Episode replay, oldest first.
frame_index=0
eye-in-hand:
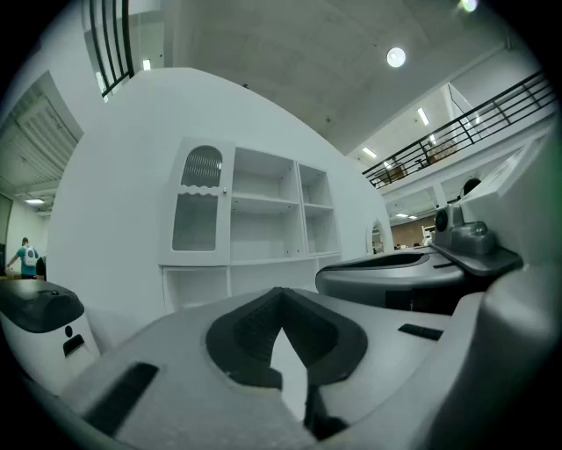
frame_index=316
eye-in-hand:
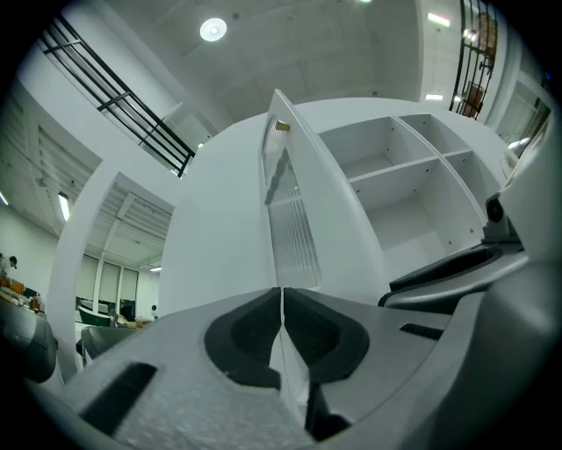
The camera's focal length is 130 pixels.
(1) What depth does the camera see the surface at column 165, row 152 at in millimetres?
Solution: about 1512 mm
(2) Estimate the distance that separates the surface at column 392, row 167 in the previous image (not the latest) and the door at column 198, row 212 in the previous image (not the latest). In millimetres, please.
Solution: about 5230 mm
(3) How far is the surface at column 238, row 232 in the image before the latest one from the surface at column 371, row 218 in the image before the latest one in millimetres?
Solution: about 1748 mm
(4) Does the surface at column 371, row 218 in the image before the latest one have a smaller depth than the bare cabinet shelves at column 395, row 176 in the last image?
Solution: no
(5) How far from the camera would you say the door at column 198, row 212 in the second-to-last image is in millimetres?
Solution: about 516 mm
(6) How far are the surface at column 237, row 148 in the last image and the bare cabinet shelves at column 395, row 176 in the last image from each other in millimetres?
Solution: about 1415 mm
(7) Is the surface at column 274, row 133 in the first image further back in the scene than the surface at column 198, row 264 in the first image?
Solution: yes
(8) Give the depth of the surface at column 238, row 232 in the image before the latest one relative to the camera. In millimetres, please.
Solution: about 803 mm
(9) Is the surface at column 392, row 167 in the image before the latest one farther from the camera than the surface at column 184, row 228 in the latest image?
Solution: yes
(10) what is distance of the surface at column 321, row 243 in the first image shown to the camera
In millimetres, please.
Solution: about 979 mm
